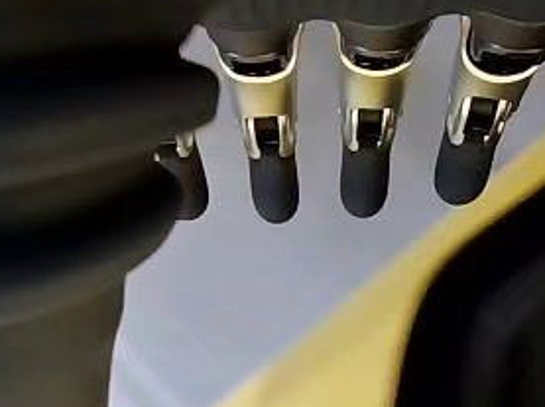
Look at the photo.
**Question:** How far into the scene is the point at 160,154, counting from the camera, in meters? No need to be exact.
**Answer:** Roughly 0.16 m.

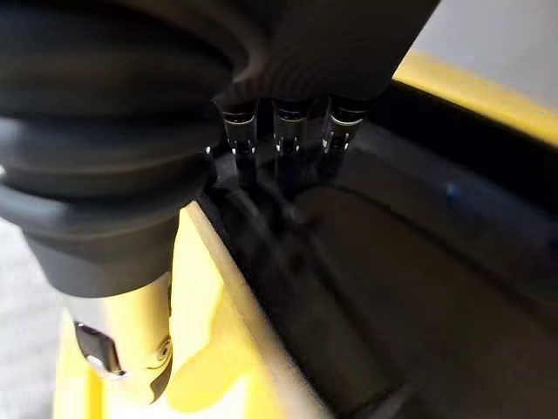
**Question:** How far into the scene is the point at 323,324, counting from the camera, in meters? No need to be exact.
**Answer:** Roughly 0.16 m.

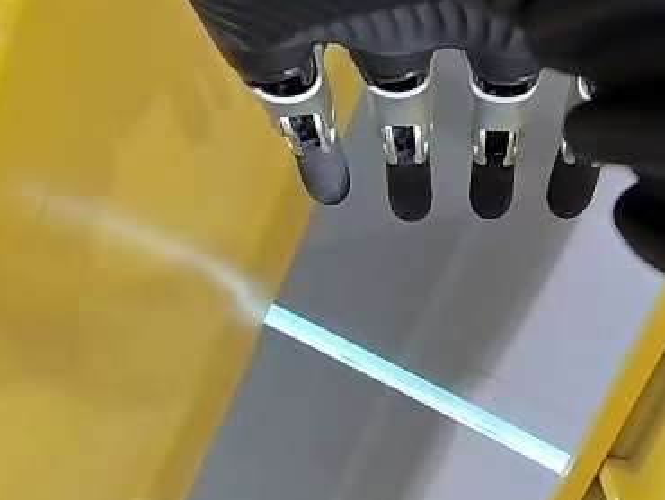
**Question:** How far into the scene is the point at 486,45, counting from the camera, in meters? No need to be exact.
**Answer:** Roughly 0.10 m.

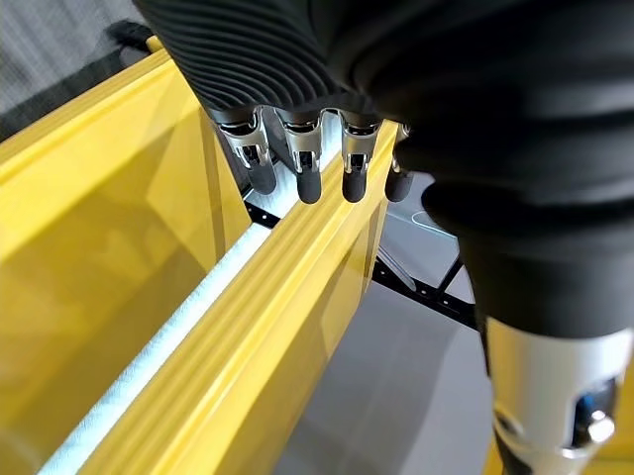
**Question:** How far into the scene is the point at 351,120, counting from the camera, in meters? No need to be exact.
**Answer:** Roughly 0.14 m.

